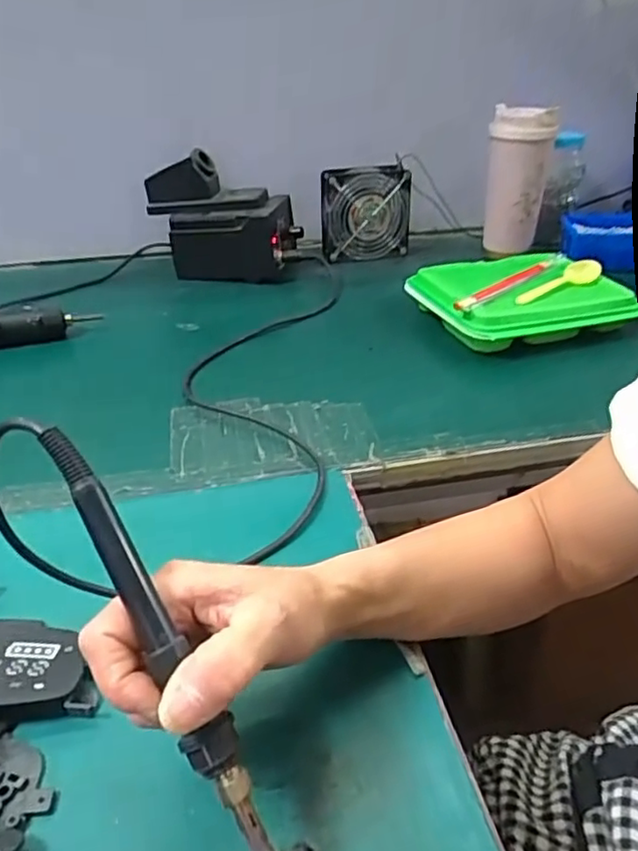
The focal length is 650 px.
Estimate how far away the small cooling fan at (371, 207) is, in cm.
91.5
